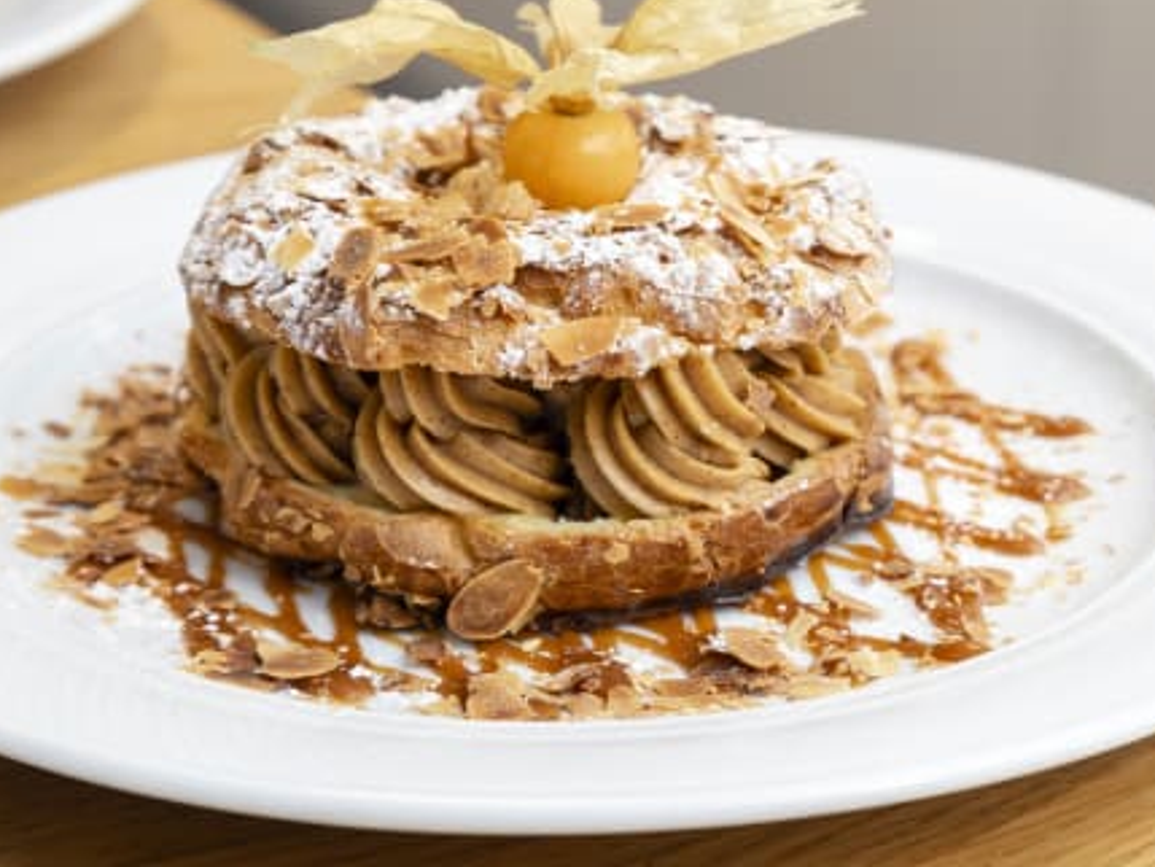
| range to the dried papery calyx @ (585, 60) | 0.525 m |
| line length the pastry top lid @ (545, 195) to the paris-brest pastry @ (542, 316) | 0.025 m |
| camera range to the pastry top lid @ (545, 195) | 0.530 m |
